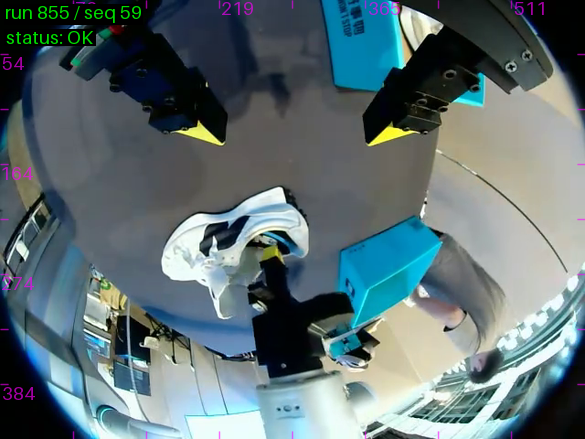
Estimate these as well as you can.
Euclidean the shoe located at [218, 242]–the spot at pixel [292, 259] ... 23.3 centimeters.
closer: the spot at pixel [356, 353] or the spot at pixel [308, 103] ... The spot at pixel [308, 103].
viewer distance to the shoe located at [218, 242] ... 28.0 centimeters.
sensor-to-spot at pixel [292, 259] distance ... 47.2 centimeters.
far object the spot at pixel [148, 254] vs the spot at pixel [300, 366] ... The spot at pixel [148, 254].
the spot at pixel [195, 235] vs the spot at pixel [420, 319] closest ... The spot at pixel [195, 235].
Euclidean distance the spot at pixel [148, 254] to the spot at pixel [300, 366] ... 36.9 centimeters.
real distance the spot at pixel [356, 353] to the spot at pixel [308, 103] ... 200.0 centimeters.
